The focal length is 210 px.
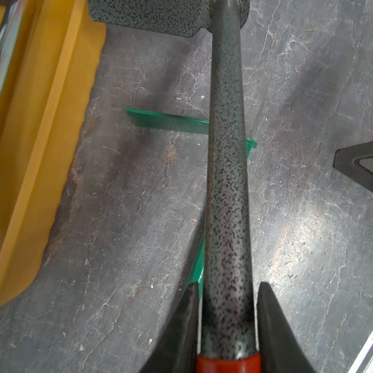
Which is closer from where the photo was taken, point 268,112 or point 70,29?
point 70,29

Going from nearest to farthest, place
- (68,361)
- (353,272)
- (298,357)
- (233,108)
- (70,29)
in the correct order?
(298,357)
(233,108)
(70,29)
(353,272)
(68,361)

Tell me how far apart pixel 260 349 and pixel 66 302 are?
0.881 ft

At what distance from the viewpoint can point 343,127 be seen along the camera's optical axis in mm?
239

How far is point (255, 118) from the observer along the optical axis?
9.98 inches

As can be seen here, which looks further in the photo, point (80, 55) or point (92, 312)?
point (92, 312)

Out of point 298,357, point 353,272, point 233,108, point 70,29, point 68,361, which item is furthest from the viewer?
point 68,361

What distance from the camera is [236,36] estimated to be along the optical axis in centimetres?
14.3

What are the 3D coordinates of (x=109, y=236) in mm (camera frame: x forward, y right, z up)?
(268, -86, -54)

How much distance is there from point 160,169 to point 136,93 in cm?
9.4

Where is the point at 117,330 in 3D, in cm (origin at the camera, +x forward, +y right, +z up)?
(26.2, -7.5, -15.4)

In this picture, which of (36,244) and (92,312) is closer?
(36,244)

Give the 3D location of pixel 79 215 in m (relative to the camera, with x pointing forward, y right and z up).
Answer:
(0.273, -0.120, -0.032)

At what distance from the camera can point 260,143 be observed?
25.1 centimetres

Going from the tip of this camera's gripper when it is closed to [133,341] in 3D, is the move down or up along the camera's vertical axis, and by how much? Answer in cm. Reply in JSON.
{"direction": "down", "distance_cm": 11.8}

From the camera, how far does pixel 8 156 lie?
0.918 feet

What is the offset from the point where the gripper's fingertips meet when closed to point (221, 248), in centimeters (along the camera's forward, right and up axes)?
(-0.9, -0.5, 2.5)

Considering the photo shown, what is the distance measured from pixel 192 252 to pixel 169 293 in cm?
5.2

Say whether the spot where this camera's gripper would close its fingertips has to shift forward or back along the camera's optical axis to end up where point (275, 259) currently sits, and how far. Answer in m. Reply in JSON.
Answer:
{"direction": "forward", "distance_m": 0.149}

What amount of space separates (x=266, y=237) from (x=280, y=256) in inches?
1.12

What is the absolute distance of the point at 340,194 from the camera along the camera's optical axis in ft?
0.774

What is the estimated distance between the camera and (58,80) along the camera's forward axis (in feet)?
0.669

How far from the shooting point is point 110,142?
0.894ft

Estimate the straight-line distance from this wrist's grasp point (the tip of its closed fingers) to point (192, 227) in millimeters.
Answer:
163

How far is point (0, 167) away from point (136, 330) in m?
0.230

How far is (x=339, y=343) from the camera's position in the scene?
229mm
